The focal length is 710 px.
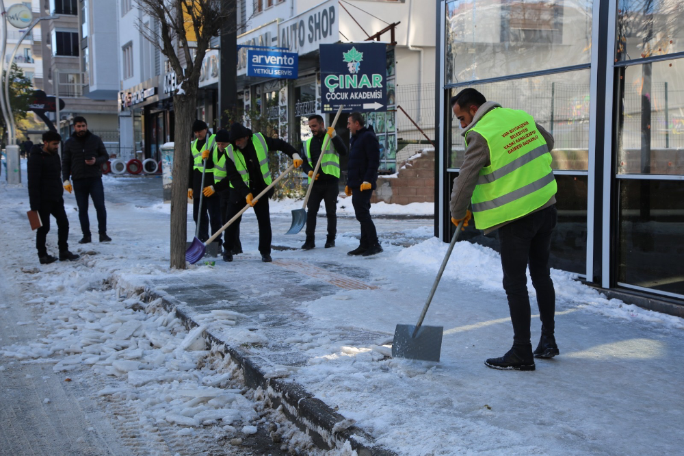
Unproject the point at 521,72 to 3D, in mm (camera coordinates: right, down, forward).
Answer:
(2054, -1780, 8109)

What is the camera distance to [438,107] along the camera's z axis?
9359 millimetres

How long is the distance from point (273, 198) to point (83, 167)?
23.7ft

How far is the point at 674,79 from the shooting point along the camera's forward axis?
633cm

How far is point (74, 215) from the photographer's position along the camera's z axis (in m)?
15.8

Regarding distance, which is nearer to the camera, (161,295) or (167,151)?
(161,295)

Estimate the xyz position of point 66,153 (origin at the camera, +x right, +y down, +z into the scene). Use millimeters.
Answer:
(-4381, -1192, 11281)

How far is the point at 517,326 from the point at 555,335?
1.10 meters

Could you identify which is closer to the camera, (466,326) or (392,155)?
(466,326)

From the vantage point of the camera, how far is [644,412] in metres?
3.77

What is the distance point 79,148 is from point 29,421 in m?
7.84

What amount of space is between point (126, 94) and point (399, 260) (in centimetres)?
3354

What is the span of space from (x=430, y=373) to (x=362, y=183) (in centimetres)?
527

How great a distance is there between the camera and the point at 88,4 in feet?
166

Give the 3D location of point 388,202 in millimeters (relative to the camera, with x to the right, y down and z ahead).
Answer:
(1101, -612, 16906)

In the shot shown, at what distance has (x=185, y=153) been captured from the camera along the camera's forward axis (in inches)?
325

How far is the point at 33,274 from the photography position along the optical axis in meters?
8.80

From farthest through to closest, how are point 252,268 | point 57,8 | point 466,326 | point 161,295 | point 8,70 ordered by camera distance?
point 57,8 → point 8,70 → point 252,268 → point 161,295 → point 466,326

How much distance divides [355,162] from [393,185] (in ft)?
24.1

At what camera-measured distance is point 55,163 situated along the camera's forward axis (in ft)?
31.6

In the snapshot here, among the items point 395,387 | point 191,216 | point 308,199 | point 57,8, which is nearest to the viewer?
point 395,387

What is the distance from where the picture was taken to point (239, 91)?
2798 centimetres

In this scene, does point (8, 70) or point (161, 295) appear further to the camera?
point (8, 70)
